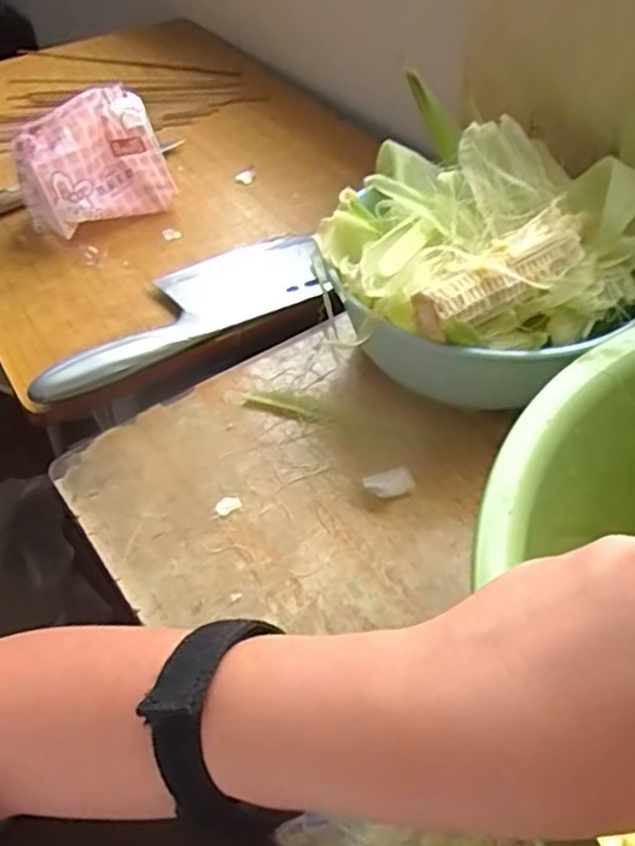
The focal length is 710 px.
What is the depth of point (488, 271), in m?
0.358
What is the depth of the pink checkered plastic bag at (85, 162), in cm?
50.5
